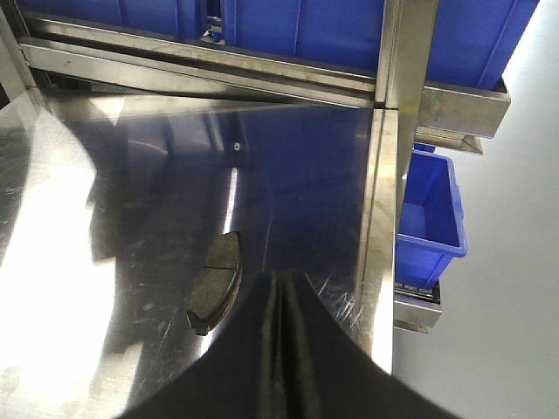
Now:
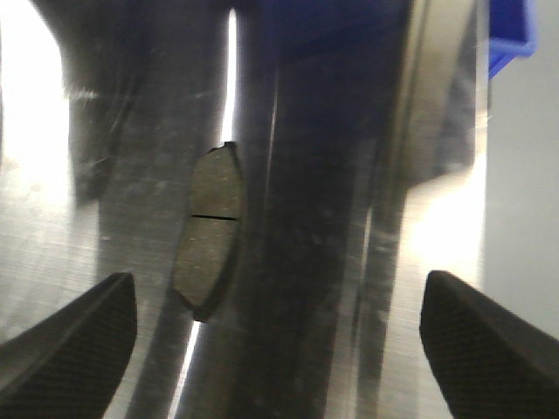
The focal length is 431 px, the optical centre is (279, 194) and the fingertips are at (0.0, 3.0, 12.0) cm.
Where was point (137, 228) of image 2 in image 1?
[165, 279]
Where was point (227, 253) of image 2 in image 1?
[228, 288]
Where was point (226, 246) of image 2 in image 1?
[227, 284]
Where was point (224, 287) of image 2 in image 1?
[222, 309]
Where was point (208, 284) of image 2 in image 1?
[212, 305]
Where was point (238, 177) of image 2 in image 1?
[239, 248]
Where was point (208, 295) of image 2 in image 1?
[210, 312]
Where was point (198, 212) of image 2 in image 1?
[210, 265]
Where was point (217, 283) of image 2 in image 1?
[217, 305]
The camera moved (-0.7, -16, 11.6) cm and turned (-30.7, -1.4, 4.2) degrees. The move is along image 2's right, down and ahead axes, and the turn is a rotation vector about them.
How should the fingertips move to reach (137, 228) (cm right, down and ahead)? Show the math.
Match in image 1: (165, 279)
Lens distortion: small
With the camera's turn undone = (165, 279) rotated by (30.7, 1.4, -4.2) degrees = (170, 50)
Disparity in y = 50 - 228 = -178 px
Pixels from centre = 50 - 194 = -144 px
Depth = (focal length * move down - pixels from centre * move ahead) / disparity = (431 * (-16) - (-144) * 11.6) / (-178) = (-6896 - (-1670.4)) / (-178) = -5225.6 / (-178) = 29.4 cm
Right of the camera = (x - centre x) * depth / focal length = (137 - 279) * 29.4 / 431 = -9.7 cm
Down from the camera = (y - centre y) * depth / focal length = (228 - 194) * 29.4 / 431 = 2.3 cm
Offset = (right, down, depth) - fingertips = (-9.7, 2.3, 29.4) - (0.0, 3.0, 12.0) = (-9.7, -0.7, 17.4) cm
Would closing now pinch that exact spot? no
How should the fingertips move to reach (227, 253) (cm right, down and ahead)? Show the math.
Match in image 1: (228, 288)
Lens distortion: small
With the camera's turn undone = (228, 288) rotated by (30.7, 1.4, -4.2) degrees = (236, 54)
Disparity in y = 54 - 253 = -199 px
Pixels from centre = 54 - 194 = -140 px
Depth = (focal length * move down - pixels from centre * move ahead) / disparity = (431 * (-16) - (-140) * 11.6) / (-199) = (-6896 - (-1624)) / (-199) = -5272 / (-199) = 26.5 cm
Right of the camera = (x - centre x) * depth / focal length = (227 - 279) * 26.5 / 431 = -3.2 cm
Down from the camera = (y - centre y) * depth / focal length = (253 - 194) * 26.5 / 431 = 3.6 cm
Offset = (right, down, depth) - fingertips = (-3.2, 3.6, 26.5) - (0.0, 3.0, 12.0) = (-3.2, 0.6, 14.5) cm
Would closing now pinch that exact spot? no
